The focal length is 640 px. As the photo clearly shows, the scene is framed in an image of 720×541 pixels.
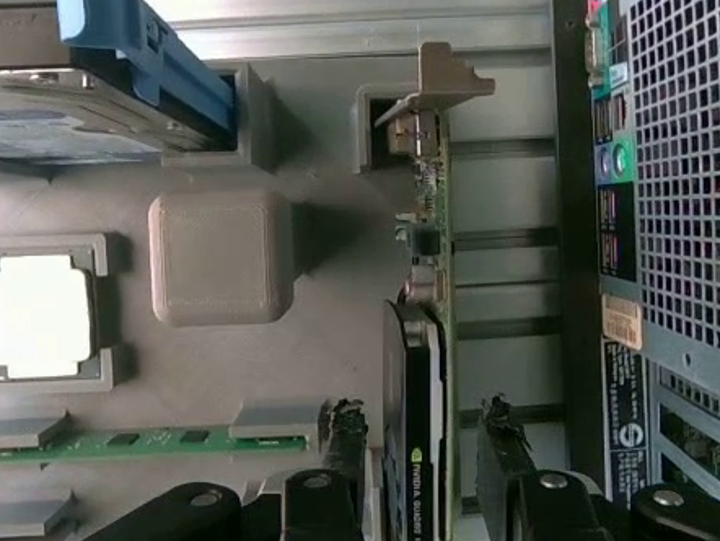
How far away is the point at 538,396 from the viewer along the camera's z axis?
0.285 meters

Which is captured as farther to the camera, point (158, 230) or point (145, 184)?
point (145, 184)

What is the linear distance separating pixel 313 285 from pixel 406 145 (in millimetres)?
90

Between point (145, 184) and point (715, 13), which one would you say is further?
point (145, 184)

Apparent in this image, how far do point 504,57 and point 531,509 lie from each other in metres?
0.221

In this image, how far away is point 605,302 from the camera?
0.846ft

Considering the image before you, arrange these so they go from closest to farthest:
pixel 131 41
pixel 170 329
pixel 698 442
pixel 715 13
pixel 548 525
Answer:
pixel 548 525
pixel 131 41
pixel 715 13
pixel 698 442
pixel 170 329

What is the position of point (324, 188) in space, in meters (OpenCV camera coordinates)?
(-0.015, -0.036, 0.278)

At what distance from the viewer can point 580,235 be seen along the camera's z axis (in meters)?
0.261

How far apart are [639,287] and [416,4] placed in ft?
0.498

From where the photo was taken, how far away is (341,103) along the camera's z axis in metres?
0.274

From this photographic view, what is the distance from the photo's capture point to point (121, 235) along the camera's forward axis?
27.8cm

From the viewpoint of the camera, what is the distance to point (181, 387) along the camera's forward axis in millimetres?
285

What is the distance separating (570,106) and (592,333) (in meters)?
0.095

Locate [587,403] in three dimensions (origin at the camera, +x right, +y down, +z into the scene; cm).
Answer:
(9.7, 5.6, 27.0)

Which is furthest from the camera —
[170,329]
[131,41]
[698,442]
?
[170,329]

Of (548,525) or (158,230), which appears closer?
(548,525)

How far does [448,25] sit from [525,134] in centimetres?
5.8

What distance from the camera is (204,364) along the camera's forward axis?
0.932 feet

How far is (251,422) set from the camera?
26.7cm

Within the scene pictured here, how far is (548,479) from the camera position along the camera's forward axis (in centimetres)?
10.7

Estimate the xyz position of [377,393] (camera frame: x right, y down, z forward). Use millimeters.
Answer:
(8, 54, 285)

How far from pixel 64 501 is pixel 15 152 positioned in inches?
5.95
